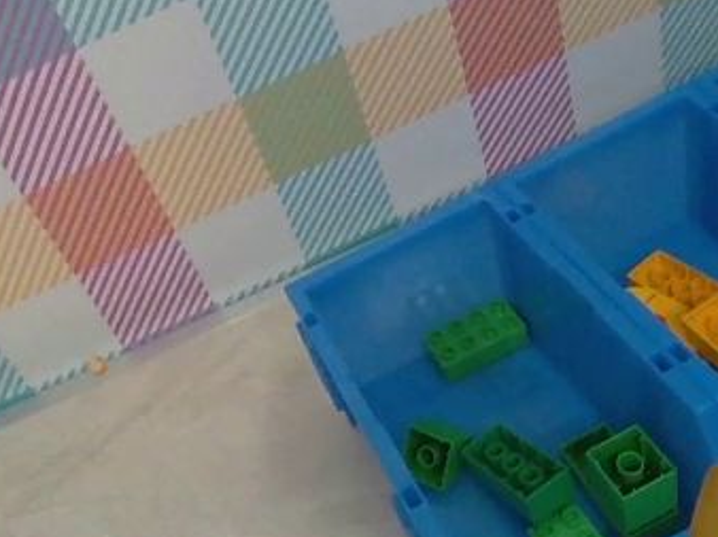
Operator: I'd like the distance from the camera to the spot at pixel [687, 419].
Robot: Approx. 43.0 cm.
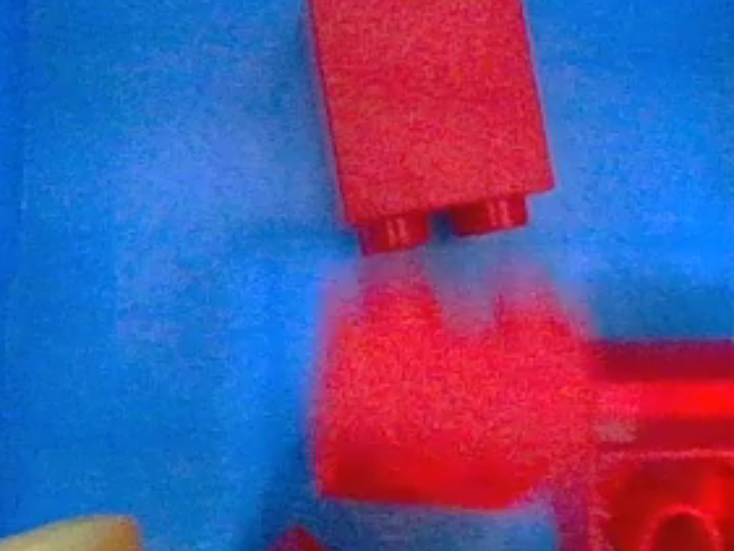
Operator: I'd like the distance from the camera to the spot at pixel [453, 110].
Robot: Approx. 15.3 cm.
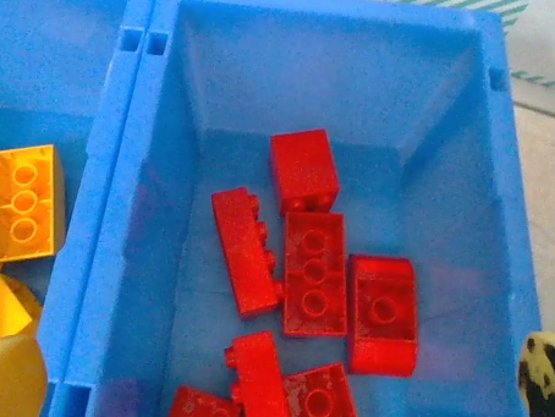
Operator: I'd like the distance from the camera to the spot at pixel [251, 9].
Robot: Approx. 20.3 cm.
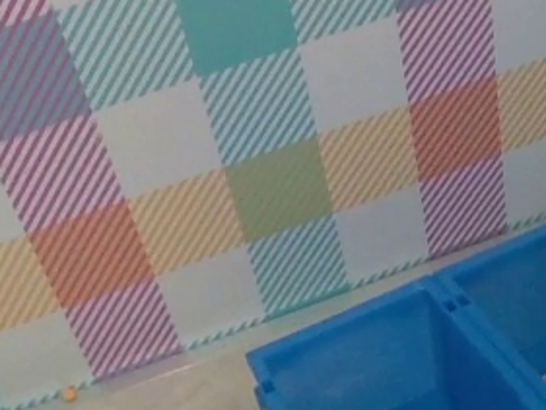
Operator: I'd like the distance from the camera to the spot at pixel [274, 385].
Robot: Approx. 53.0 cm.
